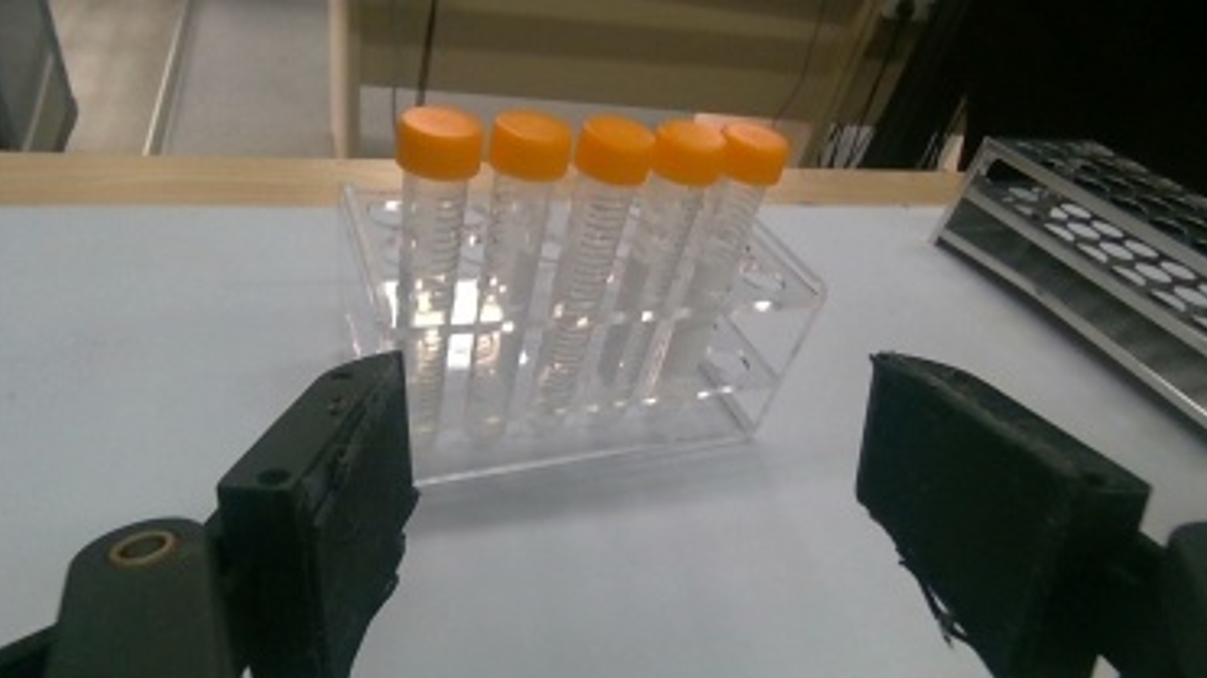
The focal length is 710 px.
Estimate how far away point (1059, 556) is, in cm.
6.9
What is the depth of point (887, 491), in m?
0.096
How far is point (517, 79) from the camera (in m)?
1.486
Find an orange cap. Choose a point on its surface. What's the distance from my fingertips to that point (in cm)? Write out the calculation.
Where the fingertips would meet: pixel (626, 401), depth: about 11.2 cm
Orange cap: pixel (436, 131), depth: about 17.1 cm
Ahead = object depth - fingertip depth = 17.1 - 11.2 = 5.9 cm
Right of the fingertips: about -4.1 cm
Down from the fingertips: about -6.5 cm
Straight-line distance = sqrt(ahead^2 + right^2 + down^2) = sqrt(5.9^2 + (-4.1)^2 + (-6.5)^2) = 9.7 cm
